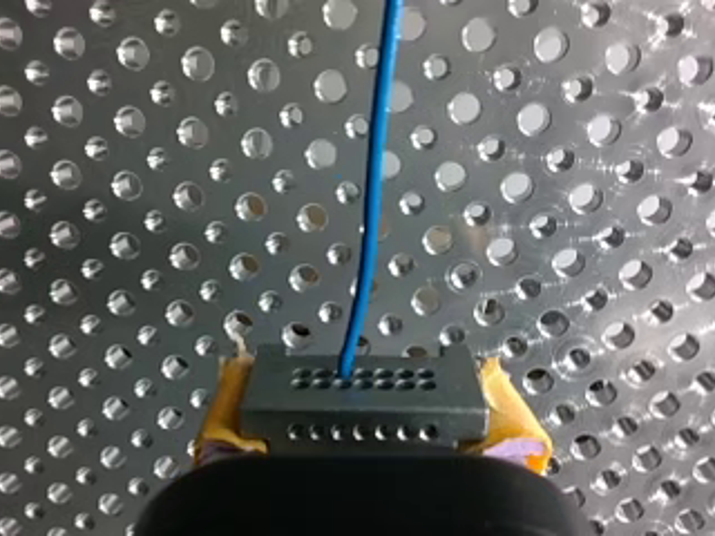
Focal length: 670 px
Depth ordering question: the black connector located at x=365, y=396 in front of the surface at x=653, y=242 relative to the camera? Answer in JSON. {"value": true}
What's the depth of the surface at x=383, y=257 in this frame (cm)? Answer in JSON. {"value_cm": 21.3}
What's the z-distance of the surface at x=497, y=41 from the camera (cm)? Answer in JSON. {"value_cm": 19.3}
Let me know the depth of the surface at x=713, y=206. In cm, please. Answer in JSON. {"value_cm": 19.9}
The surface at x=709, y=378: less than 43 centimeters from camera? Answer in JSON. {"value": true}
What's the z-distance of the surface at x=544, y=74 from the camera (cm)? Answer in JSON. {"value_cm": 19.4}
